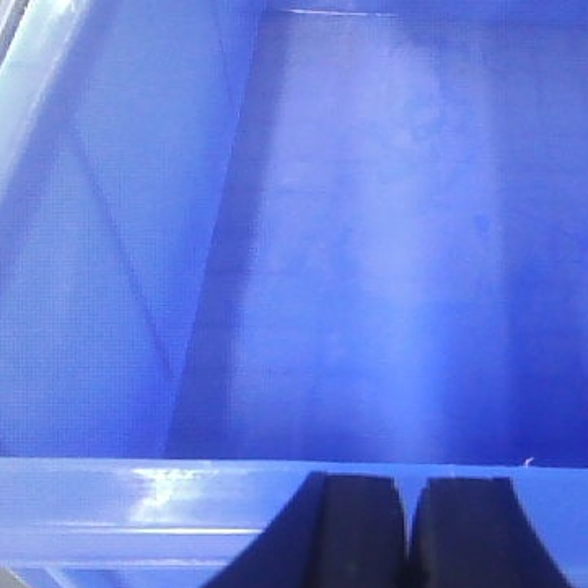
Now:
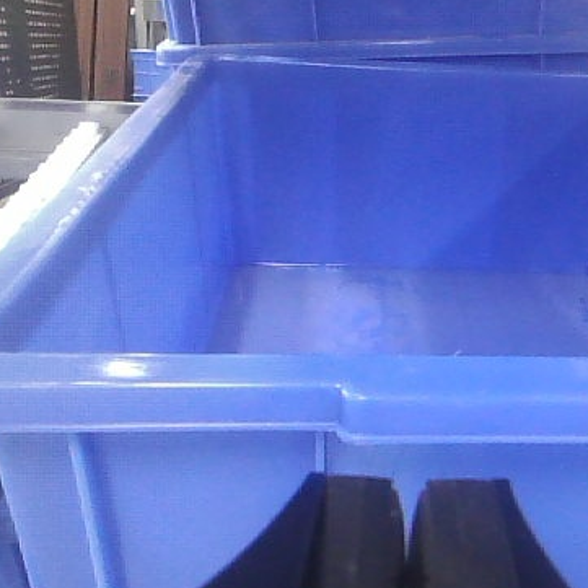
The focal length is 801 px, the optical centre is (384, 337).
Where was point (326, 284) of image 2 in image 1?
[375, 46]
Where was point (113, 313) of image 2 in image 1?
[97, 217]
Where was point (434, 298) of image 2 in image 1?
[505, 74]
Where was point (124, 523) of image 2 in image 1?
[119, 570]
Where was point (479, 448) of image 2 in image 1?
hidden
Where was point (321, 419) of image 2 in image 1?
hidden
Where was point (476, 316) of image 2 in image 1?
[555, 105]
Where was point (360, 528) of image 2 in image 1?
on the gripper
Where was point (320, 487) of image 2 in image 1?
on the gripper
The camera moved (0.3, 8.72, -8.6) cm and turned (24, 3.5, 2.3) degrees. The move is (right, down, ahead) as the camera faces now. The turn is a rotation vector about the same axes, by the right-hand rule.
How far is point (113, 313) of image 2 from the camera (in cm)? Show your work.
Same point in image 1: (97, 217)
Lens distortion: small
With the camera's turn undone = (97, 217) rotated by (-24, -3.5, -2.3) degrees = (33, 574)
Disparity in y = 574 - 313 = 261 px
Pixels from centre = 574 - 337 = 237 px
Depth = (focal length × move down - pixels from centre × move ahead) / disparity = (801 × 8.72 - 237 × (-8.6)) / 261 = (6984.72 - (-2038.2)) / 261 = 9022.92 / 261 = 34.6 cm
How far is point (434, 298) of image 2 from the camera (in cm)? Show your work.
Same point in image 1: (505, 74)
Lens distortion: small
With the camera's turn undone = (505, 74) rotated by (-24, -3.5, -2.3) degrees = (447, 416)
Disparity in y = 416 - 298 = 118 px
Pixels from centre = 416 - 337 = 79 px
Depth = (focal length × move down - pixels from centre × move ahead) / disparity = (801 × 8.72 - 79 × (-8.6)) / 118 = (6984.72 - (-679.4)) / 118 = 7664.12 / 118 = 65.0 cm
